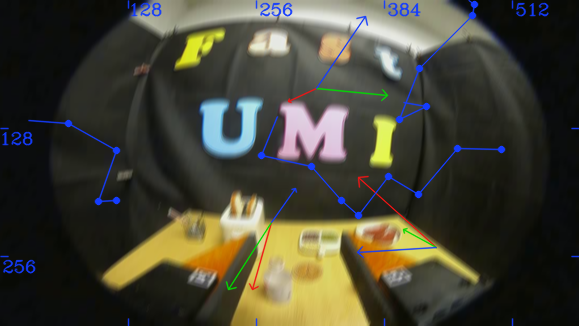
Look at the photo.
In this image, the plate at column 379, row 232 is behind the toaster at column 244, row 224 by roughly 5.4 inches.
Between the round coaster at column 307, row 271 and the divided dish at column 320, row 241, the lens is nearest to the round coaster.
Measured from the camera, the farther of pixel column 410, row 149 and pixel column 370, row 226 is pixel column 410, row 149.
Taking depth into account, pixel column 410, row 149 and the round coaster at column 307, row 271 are 39.5 inches apart.
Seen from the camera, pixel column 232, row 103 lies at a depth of 30.4 inches.
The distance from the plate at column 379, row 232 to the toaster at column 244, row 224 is 20.8 inches.
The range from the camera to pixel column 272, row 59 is 30.3 inches.
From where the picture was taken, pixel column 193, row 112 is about 29.5 inches away.
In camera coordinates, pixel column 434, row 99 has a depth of 32.6 inches.
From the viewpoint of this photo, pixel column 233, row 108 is 30.5 inches away.
